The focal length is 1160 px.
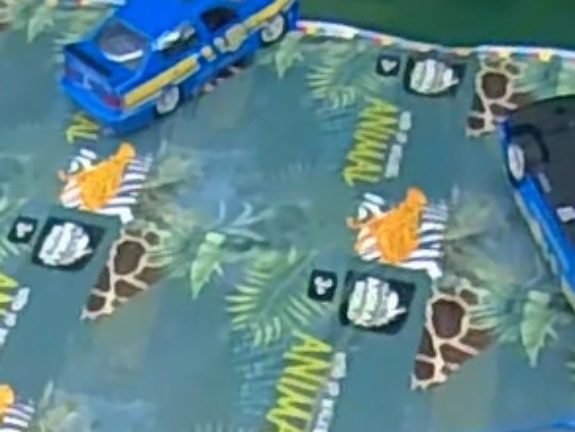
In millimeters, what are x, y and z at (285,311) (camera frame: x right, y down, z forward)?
(-1, 40, 495)

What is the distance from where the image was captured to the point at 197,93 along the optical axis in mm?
587

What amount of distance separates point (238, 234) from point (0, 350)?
0.12 m

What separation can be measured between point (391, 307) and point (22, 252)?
0.546 feet

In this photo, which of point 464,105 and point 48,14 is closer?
point 464,105

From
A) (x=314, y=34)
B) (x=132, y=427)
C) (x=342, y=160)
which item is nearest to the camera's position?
(x=132, y=427)

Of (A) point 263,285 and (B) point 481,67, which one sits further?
(B) point 481,67

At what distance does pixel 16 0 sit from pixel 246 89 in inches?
6.07

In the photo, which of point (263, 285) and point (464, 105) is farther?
point (464, 105)

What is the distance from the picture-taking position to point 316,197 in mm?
538

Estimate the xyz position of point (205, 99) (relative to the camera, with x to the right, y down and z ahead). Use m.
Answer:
(-0.042, -0.059, 0.585)

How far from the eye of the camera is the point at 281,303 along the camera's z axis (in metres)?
0.50

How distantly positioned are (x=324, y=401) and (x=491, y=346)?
0.238 feet

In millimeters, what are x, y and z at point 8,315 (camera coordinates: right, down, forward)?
(-120, 43, 497)

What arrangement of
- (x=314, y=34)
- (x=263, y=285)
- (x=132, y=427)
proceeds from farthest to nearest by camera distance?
(x=314, y=34)
(x=263, y=285)
(x=132, y=427)

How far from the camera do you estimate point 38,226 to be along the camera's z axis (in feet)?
1.74

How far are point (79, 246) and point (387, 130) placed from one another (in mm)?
158

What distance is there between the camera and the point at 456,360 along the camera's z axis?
0.48m

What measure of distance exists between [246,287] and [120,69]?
127 millimetres

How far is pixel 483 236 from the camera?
0.52 meters

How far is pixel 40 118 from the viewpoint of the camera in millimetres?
577

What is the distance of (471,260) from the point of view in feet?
1.68

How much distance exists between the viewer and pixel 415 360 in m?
0.48
